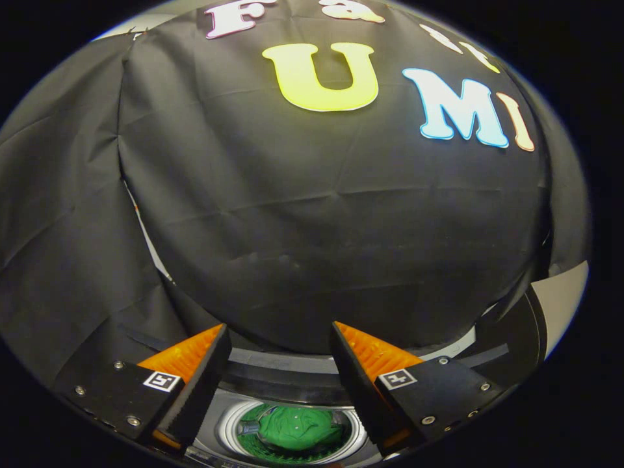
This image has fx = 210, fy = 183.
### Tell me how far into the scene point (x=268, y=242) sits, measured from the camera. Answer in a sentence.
From the lens, point (x=268, y=242) is about 63.4 centimetres away.

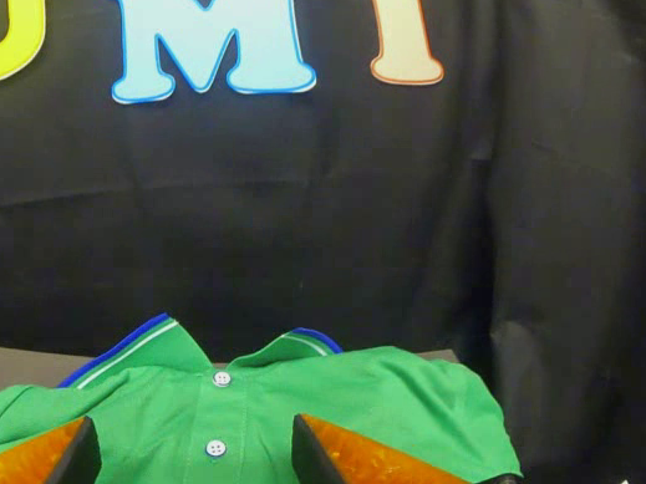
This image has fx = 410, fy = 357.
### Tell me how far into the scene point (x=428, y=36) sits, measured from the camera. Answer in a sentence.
From the lens, point (x=428, y=36) is about 66.7 centimetres away.

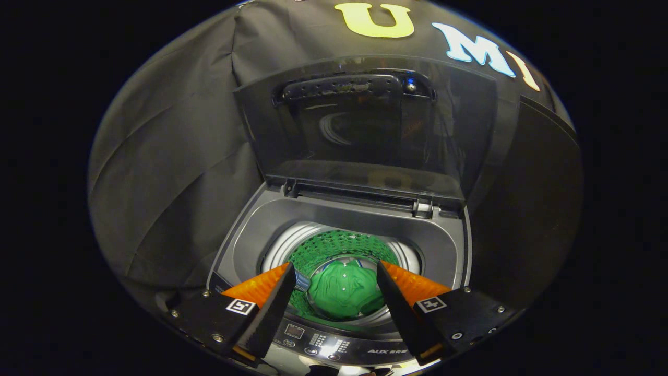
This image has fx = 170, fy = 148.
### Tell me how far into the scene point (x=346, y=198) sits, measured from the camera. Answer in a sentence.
From the lens, point (x=346, y=198) is about 26.7 centimetres away.

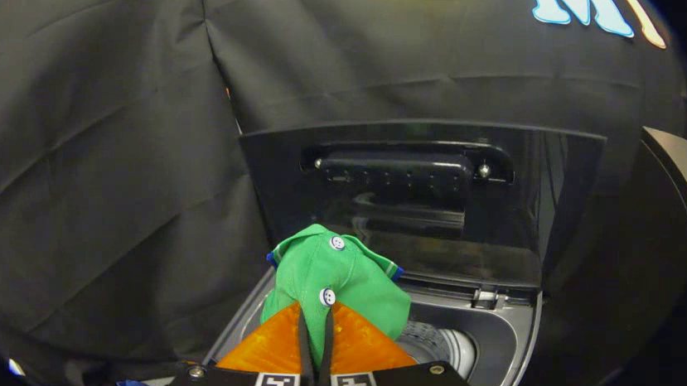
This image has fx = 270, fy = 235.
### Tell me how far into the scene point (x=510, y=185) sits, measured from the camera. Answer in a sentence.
From the lens, point (x=510, y=185) is about 20.1 centimetres away.

